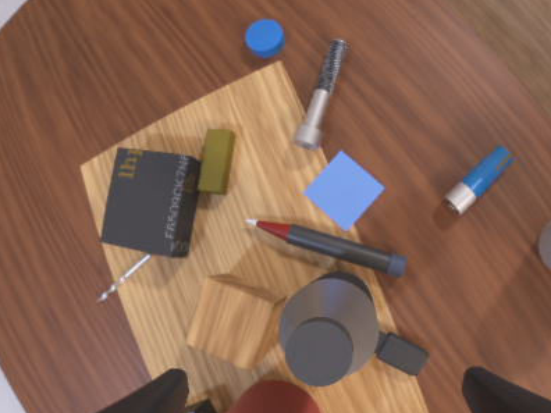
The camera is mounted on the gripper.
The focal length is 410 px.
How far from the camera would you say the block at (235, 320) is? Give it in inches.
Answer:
12.0 in.
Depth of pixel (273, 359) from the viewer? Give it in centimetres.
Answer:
35.4 cm.
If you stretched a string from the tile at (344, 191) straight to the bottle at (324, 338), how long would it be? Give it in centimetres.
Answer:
20.1 cm.
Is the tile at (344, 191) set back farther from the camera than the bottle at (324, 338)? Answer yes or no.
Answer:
Yes.
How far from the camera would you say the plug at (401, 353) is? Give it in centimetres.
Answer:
32.0 cm.
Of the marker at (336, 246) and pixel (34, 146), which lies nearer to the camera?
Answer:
The marker at (336, 246).
